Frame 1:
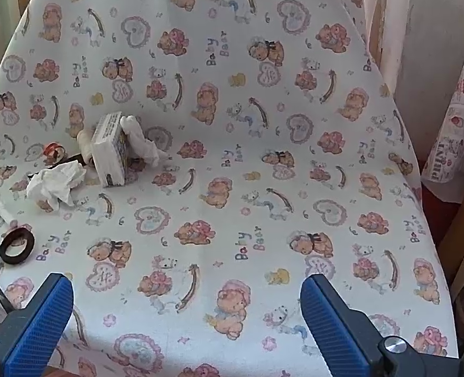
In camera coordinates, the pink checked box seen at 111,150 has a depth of 28.9 cm.
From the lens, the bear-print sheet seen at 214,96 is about 35.1 cm away.
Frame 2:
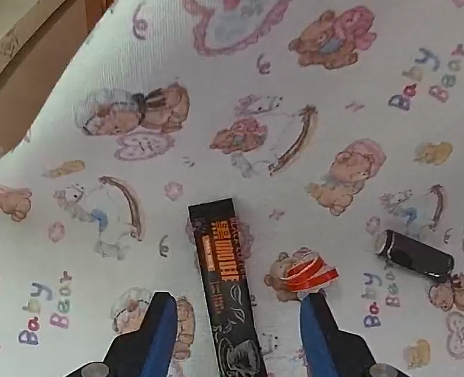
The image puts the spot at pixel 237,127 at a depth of 15.0 cm.
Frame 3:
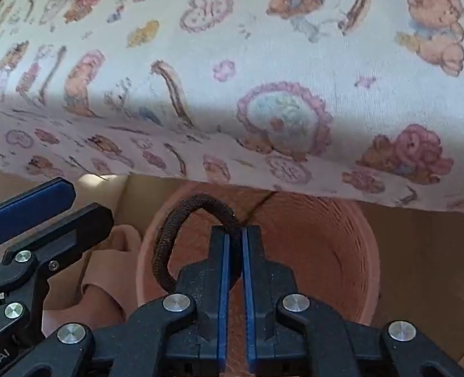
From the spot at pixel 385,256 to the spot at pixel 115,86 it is 44.3 cm.
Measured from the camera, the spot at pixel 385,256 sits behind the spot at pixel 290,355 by 38.9 cm.
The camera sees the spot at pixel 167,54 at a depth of 13.7 cm.
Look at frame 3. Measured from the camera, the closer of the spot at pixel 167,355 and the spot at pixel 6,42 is the spot at pixel 167,355.
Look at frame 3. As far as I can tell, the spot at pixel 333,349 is 6.5 cm from the camera.
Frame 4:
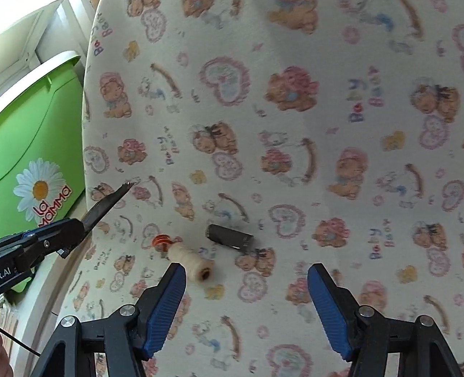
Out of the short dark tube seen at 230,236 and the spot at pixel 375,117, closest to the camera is the spot at pixel 375,117.
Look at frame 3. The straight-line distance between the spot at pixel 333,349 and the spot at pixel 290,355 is 0.9 cm.
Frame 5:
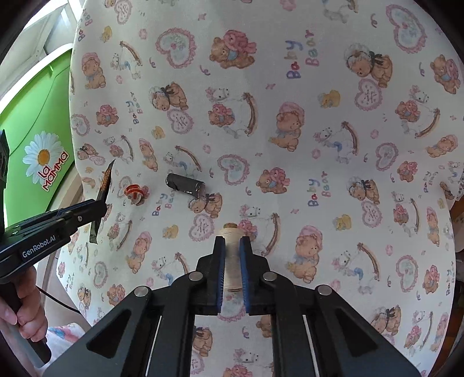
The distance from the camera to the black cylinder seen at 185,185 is 18.7 cm.
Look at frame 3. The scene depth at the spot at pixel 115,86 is 14.3 cm.
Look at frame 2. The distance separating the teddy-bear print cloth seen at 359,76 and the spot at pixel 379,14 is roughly 2.9 cm.
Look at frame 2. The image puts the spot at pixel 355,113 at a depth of 14.8 cm.
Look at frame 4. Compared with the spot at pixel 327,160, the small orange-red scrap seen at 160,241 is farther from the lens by 6.8 cm.
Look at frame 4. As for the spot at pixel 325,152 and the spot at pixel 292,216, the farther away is the spot at pixel 292,216.
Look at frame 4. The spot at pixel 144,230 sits 26.8 cm from the camera.
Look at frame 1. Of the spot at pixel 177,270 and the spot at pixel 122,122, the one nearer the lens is the spot at pixel 177,270.
